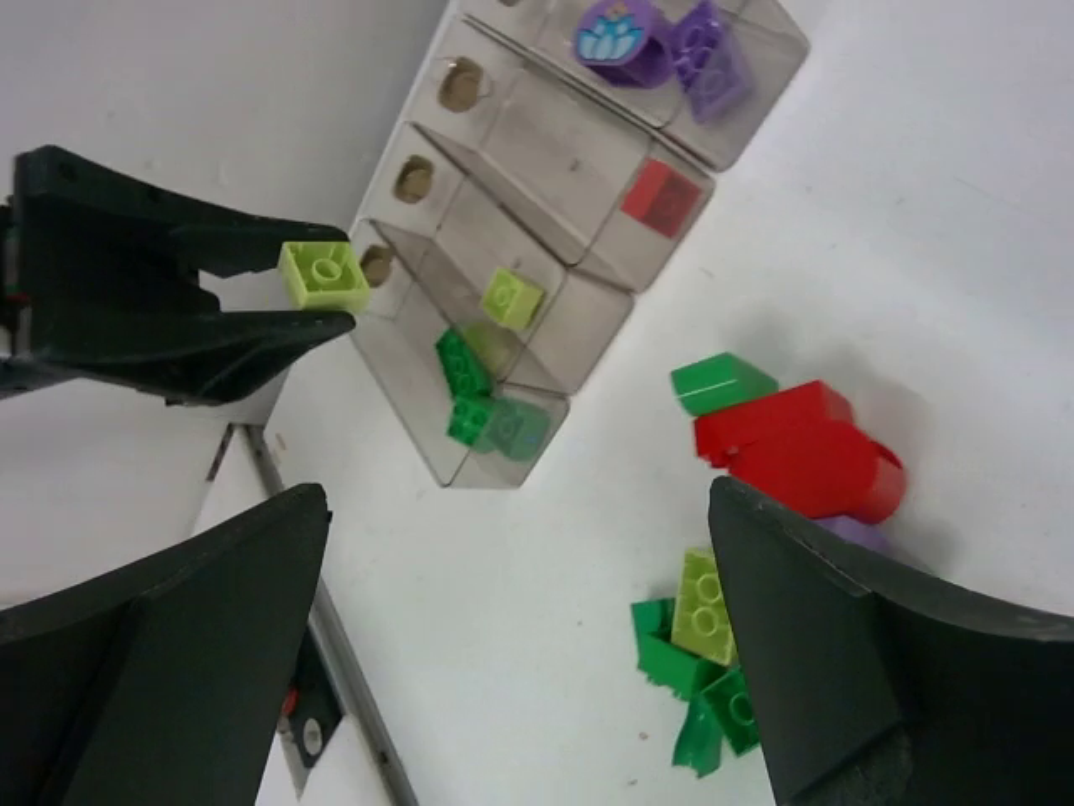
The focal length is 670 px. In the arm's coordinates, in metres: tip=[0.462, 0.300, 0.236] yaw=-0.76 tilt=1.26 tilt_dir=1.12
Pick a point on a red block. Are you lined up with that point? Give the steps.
Red block: pixel (823, 469)
Where the gripper would land if lowered straight down: (848, 533)
Gap right in the picture ~ 0.008 m, ignoring height (the point only appears left of the landing spot because of the viewpoint)
Gap up in the picture ~ 0.022 m
Picture right, in the arm's axes = (cos(yaw), sin(yaw)) = (cos(-0.76), sin(-0.76)) = (0.725, -0.689)
Picture up, in the arm's axes = (-sin(yaw), cos(yaw)) = (0.689, 0.725)
Move = gap right * picture right + gap up * picture up = 0.008 * (0.725, -0.689) + 0.022 * (0.689, 0.725) = (0.021, 0.010) m
Goal = tip + move = (0.462, 0.300) + (0.021, 0.010) = (0.483, 0.310) m
Distance to move = sqrt(0.021**2 + 0.010**2) = 0.023 m
Lined up (within 0.02 m)? 0.023 >= 0.02, so no
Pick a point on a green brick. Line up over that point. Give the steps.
Green brick: pixel (722, 382)
Where the gripper would land if lowered straight down: (848, 533)
Gap right in the picture ~ -0.030 m
Gap up in the picture ~ 0.067 m
Picture right, in the arm's axes = (cos(yaw), sin(yaw)) = (cos(-0.76), sin(-0.76)) = (0.725, -0.689)
Picture up, in the arm's axes = (-sin(yaw), cos(yaw)) = (0.689, 0.725)
Move = gap right * picture right + gap up * picture up = -0.030 * (0.725, -0.689) + 0.067 * (0.689, 0.725) = (0.024, 0.069) m
Goal = tip + move = (0.462, 0.300) + (0.024, 0.069) = (0.486, 0.369) m
Distance to move = sqrt(0.024**2 + 0.069**2) = 0.073 m
Lined up already (within 0.02 m)? 0.073 >= 0.02, so no
